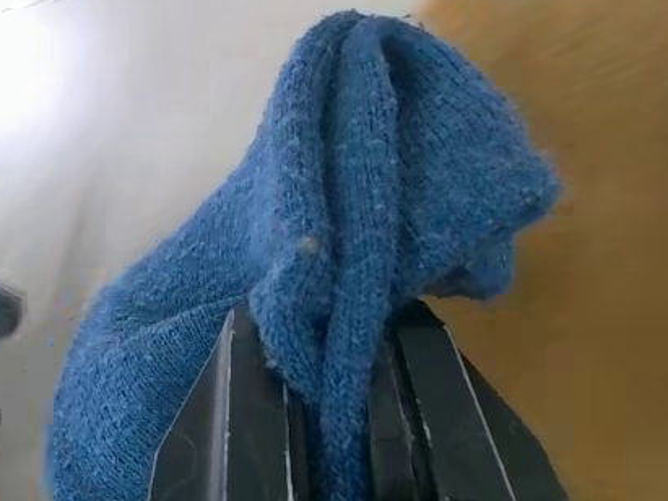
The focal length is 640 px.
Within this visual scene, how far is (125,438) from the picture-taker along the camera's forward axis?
9.8 cm

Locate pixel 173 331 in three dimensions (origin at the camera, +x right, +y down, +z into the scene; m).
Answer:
(-0.026, 0.013, 0.101)

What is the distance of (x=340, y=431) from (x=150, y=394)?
4.3 cm

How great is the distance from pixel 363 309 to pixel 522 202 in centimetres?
2.4

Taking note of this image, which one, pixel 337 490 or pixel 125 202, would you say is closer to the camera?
pixel 337 490

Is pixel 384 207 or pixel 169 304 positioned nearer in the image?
pixel 384 207

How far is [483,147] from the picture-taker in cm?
8.2

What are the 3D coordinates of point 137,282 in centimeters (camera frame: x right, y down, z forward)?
(-3.8, 0.6, 12.0)

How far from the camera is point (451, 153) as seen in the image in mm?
83

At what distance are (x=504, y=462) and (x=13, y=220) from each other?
14.81 inches

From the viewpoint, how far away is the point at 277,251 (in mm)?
72

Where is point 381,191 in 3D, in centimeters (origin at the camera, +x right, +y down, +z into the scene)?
(0.5, -0.7, 7.5)

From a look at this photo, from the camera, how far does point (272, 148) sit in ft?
0.260

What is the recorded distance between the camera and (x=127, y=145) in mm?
318

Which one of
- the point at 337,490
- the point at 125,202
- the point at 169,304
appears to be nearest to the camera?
the point at 337,490

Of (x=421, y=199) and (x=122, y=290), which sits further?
(x=122, y=290)

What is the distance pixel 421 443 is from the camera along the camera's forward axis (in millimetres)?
64

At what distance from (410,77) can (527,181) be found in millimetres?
21

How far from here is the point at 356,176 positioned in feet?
0.250

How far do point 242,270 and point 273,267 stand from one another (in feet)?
0.074

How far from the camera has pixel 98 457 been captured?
0.330 feet

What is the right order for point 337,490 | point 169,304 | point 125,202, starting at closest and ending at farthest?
1. point 337,490
2. point 169,304
3. point 125,202

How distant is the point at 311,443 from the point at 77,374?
0.211 ft
